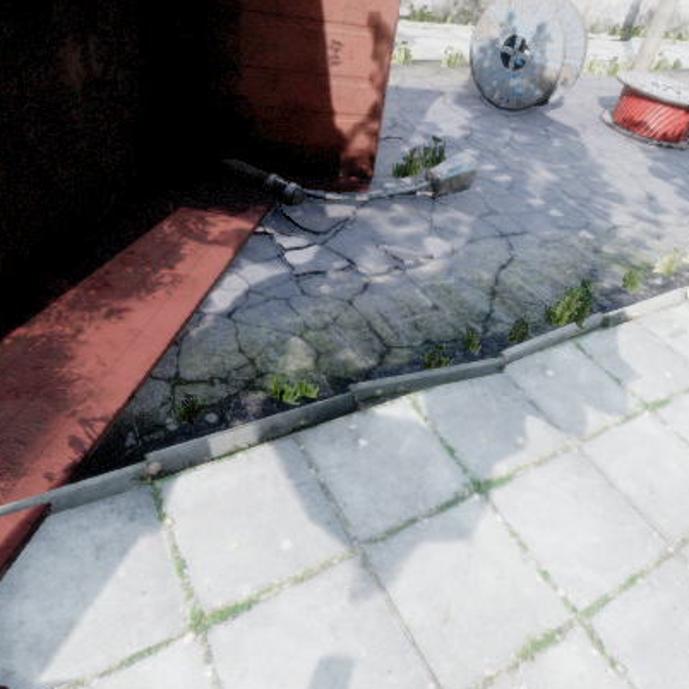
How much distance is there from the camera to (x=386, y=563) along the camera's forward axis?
3470 millimetres

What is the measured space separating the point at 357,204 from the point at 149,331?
3337mm

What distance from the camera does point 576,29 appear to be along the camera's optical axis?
9.78 metres

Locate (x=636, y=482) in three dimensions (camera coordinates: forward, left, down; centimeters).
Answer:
(409, -229, 107)

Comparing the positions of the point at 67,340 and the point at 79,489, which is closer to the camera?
the point at 79,489

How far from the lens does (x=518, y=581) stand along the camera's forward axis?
3.44m

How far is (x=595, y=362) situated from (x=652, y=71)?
15450 millimetres

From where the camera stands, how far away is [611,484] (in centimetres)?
407

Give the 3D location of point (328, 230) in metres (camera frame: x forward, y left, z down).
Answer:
(6.17, 0.15, -1.29)

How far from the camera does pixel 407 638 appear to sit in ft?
10.3

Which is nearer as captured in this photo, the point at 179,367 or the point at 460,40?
the point at 179,367

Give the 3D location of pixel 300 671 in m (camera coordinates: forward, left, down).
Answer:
(3.00, 0.21, 1.72)

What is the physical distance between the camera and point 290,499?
3742 mm

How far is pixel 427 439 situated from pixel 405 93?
8579mm

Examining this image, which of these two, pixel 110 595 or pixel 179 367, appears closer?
pixel 110 595

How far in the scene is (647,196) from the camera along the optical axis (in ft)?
27.5

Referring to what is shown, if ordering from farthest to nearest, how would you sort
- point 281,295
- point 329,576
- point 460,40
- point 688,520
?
point 460,40, point 281,295, point 688,520, point 329,576

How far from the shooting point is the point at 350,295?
548cm

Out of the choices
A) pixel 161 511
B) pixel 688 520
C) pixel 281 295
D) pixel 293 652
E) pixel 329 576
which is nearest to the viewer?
pixel 293 652

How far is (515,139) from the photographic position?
951 cm

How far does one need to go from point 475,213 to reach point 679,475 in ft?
13.8

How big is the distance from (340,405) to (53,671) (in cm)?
224

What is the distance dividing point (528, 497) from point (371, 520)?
1.19 metres
